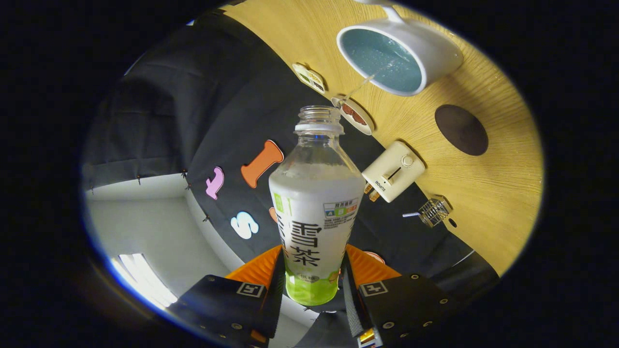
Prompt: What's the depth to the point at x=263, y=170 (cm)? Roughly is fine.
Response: I'd estimate 79 cm.

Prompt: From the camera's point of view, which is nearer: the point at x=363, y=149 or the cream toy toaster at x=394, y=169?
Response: It looks like the cream toy toaster at x=394, y=169 is nearer.

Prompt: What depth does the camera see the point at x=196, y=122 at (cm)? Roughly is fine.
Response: The camera is 92 cm from the point at x=196, y=122.

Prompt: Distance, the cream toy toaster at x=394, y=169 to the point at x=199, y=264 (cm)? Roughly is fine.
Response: It comes to 297 cm.

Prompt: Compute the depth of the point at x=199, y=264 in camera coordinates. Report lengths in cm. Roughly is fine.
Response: Roughly 172 cm from the viewpoint.

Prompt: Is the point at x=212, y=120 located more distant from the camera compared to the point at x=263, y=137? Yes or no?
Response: Yes

